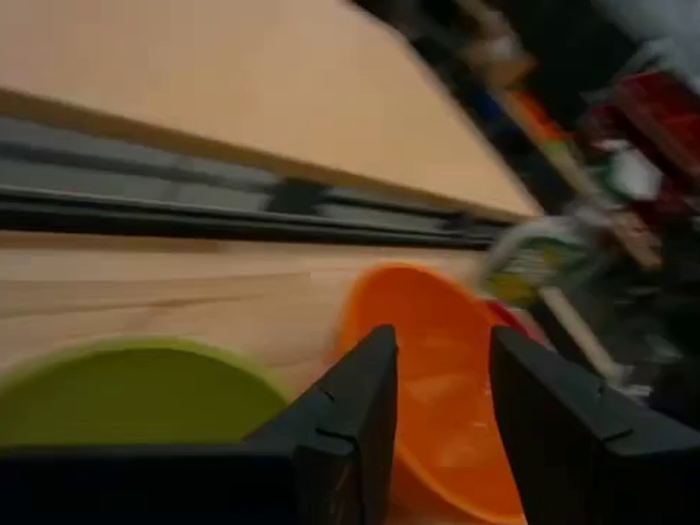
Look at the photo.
Can you see if the orange bowl at pixel <451, 474> is left of the fingertips? (Y/N)
Answer: N
What is the full left/right, up/down, forward/back move of the jaws toward the lime green bowl at pixel <149, 391> (metres)?
Answer: Left by 0.143 m / down by 0.087 m / forward by 0.107 m
How far forward must the end effector still travel before its fingertips draw even with the orange bowl at pixel <451, 474> (metres)?
Answer: 0.201 m
